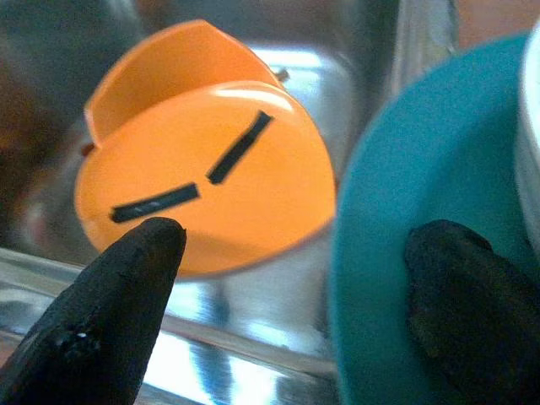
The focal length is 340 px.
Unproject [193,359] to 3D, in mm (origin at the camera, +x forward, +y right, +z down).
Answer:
(114, -25, 54)

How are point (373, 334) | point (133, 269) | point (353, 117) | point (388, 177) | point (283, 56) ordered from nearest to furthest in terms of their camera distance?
1. point (133, 269)
2. point (373, 334)
3. point (388, 177)
4. point (353, 117)
5. point (283, 56)

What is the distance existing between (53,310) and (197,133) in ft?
0.998

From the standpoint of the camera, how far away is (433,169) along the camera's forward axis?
0.392 feet

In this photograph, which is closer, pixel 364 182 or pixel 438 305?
pixel 438 305

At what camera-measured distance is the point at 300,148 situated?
0.332m

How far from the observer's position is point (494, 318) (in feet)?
0.216

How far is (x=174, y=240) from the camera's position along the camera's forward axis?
0.308 ft

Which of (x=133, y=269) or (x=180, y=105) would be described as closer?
(x=133, y=269)

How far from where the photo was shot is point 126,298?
0.066m

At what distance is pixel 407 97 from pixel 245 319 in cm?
9.9

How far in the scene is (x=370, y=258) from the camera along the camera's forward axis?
10.1cm

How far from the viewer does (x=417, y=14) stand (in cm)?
22.7

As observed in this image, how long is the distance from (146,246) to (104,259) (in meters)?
0.010

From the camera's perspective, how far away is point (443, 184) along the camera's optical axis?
0.121 meters

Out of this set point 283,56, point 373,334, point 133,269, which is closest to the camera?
point 133,269

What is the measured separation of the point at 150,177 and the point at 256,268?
0.752ft

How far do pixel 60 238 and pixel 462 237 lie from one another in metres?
0.357

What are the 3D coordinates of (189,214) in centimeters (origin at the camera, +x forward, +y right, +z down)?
(31.1, -7.3, 1.5)

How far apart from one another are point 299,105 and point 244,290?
10.11 inches

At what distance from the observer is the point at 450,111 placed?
0.126m

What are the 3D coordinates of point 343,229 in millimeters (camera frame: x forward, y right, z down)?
(101, 22, 9)

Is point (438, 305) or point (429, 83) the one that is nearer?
point (438, 305)
